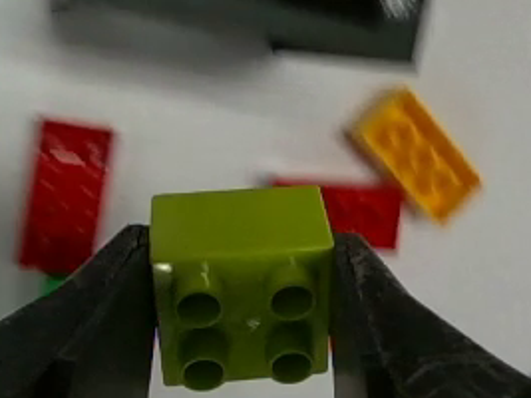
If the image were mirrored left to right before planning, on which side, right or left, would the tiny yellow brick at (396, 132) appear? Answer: left
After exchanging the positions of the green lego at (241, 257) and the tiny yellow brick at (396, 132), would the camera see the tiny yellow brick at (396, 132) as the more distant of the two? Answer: no
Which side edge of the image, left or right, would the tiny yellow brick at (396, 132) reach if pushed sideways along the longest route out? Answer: left
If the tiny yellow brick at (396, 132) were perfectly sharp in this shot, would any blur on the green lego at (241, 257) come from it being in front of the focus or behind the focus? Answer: in front of the focus
